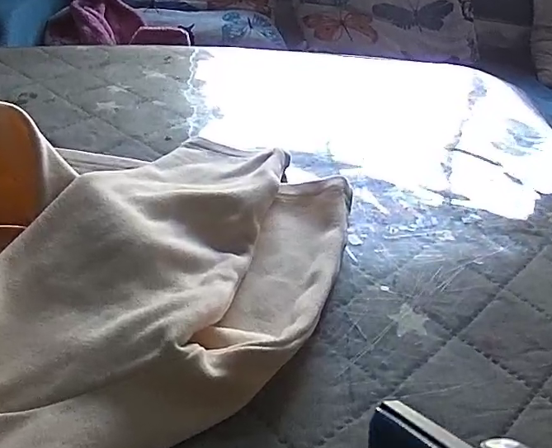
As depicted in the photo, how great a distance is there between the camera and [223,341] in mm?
259

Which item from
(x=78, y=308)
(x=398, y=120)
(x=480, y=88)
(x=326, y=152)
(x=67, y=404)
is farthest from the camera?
(x=480, y=88)

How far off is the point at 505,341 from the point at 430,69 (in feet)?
1.462

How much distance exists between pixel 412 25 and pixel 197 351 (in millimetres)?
1806

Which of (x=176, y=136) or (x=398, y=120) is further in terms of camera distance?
(x=398, y=120)

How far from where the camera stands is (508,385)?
0.270m

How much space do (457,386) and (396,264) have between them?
93mm

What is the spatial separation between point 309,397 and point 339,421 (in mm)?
18

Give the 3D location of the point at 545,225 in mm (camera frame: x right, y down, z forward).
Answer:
(191, -1, 403)

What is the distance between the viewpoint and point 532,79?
186.0 cm

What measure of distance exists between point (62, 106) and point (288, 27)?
1463 millimetres

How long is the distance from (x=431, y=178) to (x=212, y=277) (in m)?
0.218

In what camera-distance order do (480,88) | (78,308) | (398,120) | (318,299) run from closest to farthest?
(78,308)
(318,299)
(398,120)
(480,88)

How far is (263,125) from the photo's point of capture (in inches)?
19.36

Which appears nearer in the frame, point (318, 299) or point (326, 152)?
point (318, 299)

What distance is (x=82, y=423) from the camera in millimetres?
211

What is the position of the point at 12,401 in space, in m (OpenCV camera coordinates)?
(-0.100, 0.068, 0.213)

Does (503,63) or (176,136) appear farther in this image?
(503,63)

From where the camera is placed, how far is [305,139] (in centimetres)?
47.7

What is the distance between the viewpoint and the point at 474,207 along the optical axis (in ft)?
1.352

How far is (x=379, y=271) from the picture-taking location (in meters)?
0.338

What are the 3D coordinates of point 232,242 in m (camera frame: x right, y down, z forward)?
(-0.023, 0.010, 0.330)

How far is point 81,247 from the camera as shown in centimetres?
27.8
